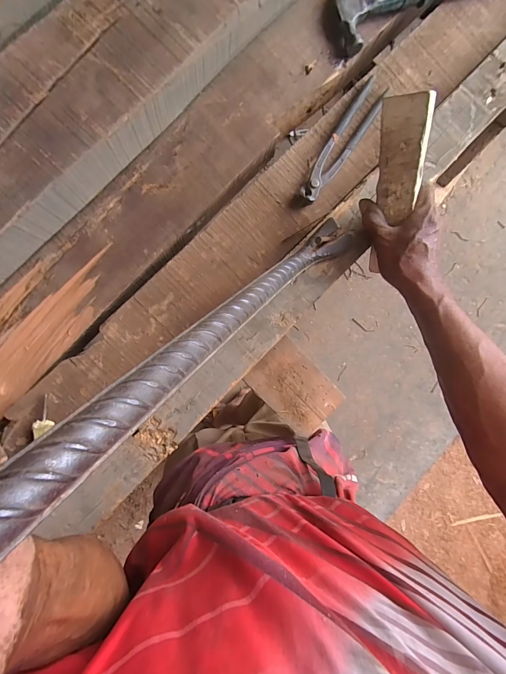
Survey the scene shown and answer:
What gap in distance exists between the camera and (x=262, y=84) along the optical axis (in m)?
0.461

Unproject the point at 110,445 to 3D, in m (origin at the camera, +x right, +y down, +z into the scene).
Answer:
(-0.072, 0.055, 0.158)

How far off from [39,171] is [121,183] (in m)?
0.106

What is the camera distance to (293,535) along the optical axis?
0.969ft

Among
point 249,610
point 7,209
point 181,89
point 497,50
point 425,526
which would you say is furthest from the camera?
point 425,526

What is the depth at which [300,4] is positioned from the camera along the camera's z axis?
460 millimetres

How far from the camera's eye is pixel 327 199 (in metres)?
0.474

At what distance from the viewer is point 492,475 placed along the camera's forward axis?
305mm

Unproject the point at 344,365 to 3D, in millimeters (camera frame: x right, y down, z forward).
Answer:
(388, 121, 1330)

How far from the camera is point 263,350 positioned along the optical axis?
42.8 centimetres

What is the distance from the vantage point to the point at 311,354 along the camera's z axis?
131.7cm

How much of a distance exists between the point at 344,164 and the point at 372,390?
1064 mm

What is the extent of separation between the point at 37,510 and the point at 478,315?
1.622 meters

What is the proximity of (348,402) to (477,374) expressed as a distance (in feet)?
3.383

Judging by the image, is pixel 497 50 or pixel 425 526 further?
pixel 425 526

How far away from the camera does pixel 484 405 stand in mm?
309

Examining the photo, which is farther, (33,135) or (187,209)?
(187,209)

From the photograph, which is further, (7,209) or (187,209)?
(187,209)

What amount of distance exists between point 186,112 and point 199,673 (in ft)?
1.929

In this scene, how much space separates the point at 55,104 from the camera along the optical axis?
363mm

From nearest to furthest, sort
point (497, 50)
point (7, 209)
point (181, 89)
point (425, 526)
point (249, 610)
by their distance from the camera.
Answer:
point (249, 610) → point (7, 209) → point (181, 89) → point (497, 50) → point (425, 526)

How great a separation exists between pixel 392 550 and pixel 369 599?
0.245 feet

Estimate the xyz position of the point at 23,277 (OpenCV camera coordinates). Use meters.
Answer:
(-0.318, -0.082, 0.433)
